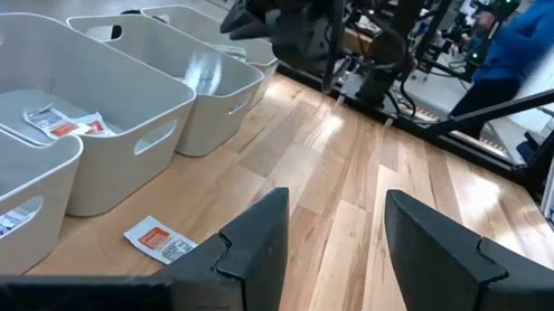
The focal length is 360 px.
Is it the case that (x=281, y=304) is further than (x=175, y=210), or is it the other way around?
(x=175, y=210)

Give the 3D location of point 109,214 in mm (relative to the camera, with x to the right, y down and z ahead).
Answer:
(-133, 47, 301)

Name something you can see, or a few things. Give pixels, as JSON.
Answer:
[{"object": "person", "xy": [527, 34]}]

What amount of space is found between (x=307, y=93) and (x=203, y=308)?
0.701 meters

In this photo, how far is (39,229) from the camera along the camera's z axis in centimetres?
23.4

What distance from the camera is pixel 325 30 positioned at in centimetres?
33.6

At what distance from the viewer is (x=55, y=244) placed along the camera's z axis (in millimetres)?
259

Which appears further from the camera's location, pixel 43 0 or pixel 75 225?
pixel 43 0

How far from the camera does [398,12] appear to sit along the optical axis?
0.596 meters

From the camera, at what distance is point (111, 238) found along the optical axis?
0.925 ft

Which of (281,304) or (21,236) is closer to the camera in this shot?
(21,236)

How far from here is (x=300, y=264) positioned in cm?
32.2

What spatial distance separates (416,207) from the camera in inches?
3.49

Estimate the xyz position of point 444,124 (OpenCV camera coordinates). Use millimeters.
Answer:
(348, -64, 721)

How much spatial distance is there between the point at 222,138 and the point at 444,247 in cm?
38.6

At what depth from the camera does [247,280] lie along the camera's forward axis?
0.062 metres

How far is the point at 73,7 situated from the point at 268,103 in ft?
9.614

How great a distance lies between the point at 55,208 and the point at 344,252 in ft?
0.803
